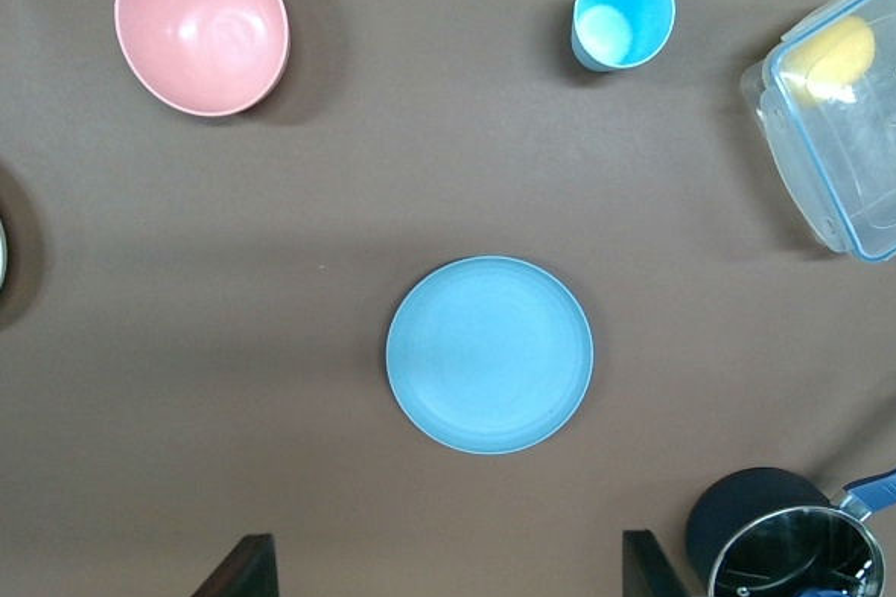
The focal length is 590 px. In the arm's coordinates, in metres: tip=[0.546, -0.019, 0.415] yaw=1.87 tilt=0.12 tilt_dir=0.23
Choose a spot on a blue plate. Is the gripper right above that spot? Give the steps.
Blue plate: at (489, 352)
Going straight down, the gripper lands at: (478, 285)
Offset right in the picture ~ 0.009 m
Offset up in the picture ~ -0.068 m
Picture right, in the arm's axes = (cos(yaw), sin(yaw)) = (cos(1.87), sin(1.87)) = (-0.295, 0.956)
Picture up, in the arm's axes = (-sin(yaw), cos(yaw)) = (-0.956, -0.295)
Move = offset right * picture right + offset up * picture up = 0.009 * (-0.295, 0.956) + (-0.068) * (-0.956, -0.295) = (0.062, 0.029) m
New position = tip + move = (0.546, -0.019) + (0.062, 0.029) = (0.608, 0.010) m
Distance to move = sqrt(0.062**2 + 0.029**2) = 0.068 m
Lined up (within 0.02 m)? 0.068 >= 0.02, so no
